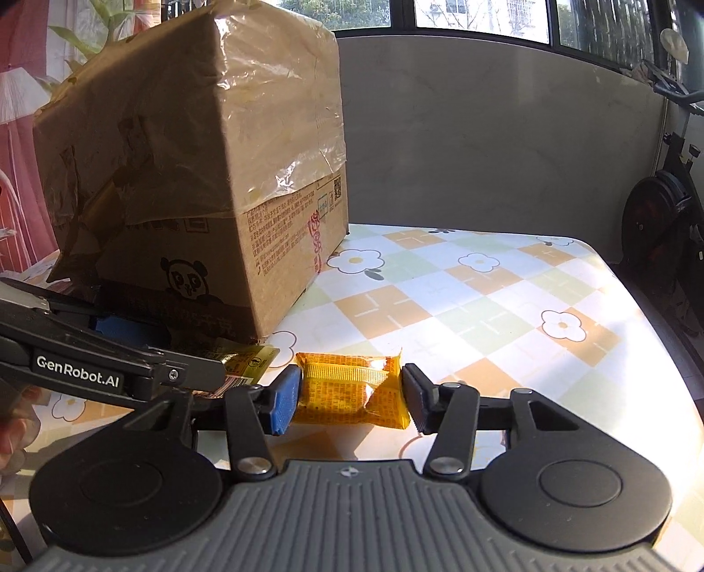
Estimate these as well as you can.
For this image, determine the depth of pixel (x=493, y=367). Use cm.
Roughly 18.9 centimetres.
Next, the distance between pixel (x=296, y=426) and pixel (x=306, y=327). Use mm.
Roughly 88 millimetres.
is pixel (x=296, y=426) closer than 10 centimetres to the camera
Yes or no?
No.
